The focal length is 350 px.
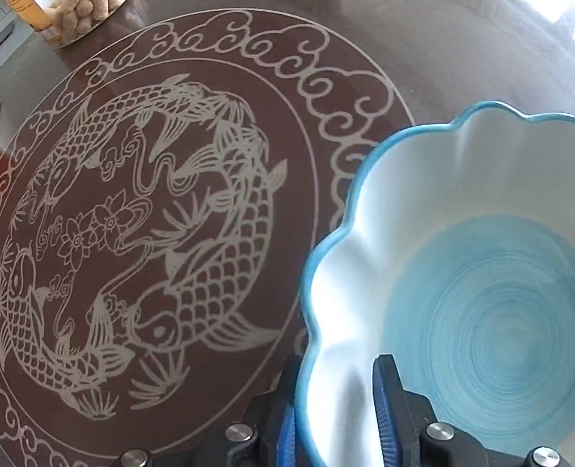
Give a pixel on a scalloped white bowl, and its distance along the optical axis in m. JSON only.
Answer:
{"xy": [493, 319], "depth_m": 0.119}

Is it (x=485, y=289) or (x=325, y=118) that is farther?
(x=325, y=118)

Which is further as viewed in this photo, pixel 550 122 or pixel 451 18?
pixel 451 18

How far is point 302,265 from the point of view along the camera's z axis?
0.503ft

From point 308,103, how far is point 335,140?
0.092 feet

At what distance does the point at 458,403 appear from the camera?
0.114 meters

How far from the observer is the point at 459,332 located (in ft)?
0.394

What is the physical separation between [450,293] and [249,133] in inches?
4.91

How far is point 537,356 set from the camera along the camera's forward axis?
0.368ft

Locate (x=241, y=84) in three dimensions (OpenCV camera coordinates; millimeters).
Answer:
(-29, -87, 190)

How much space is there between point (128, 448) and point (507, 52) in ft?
1.057

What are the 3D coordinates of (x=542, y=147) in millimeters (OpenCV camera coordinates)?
(98, -38, 108)

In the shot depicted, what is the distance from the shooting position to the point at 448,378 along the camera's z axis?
0.117 meters

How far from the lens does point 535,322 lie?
4.55 inches

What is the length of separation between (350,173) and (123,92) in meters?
0.166

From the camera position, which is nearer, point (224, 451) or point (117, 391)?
point (224, 451)

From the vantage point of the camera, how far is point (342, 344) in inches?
3.96

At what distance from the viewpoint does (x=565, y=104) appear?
0.512 ft
